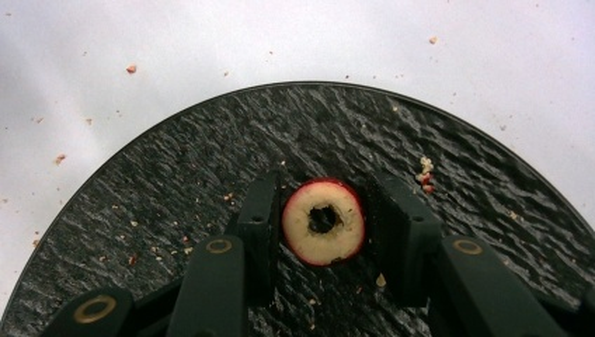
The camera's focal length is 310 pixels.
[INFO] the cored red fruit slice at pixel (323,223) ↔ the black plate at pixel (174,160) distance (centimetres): 6.7
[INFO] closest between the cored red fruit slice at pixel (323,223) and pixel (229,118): cored red fruit slice at pixel (323,223)
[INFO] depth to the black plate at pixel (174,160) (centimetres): 11.7
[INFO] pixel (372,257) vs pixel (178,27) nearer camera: pixel (372,257)
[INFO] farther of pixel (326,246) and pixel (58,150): pixel (58,150)
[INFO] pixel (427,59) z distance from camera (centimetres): 13.8
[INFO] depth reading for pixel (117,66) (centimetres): 15.1
